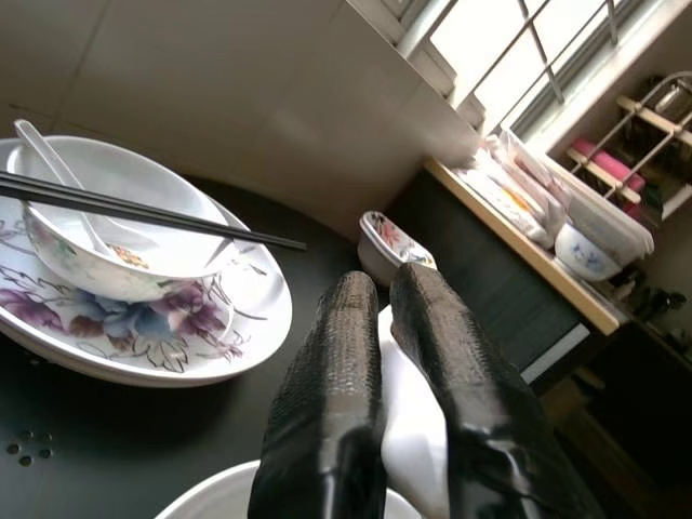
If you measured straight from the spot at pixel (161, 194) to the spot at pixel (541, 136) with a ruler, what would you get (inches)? 38.1 in.
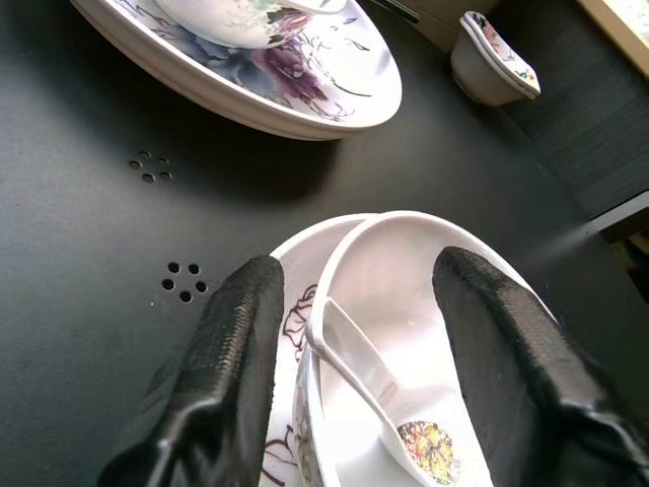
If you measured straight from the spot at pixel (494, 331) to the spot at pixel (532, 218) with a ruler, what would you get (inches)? 15.2 in.
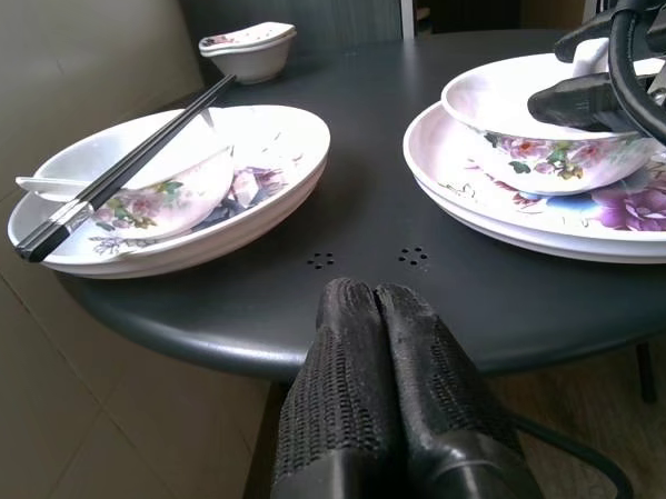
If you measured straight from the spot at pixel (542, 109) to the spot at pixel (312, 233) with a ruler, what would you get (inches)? 5.6 in.
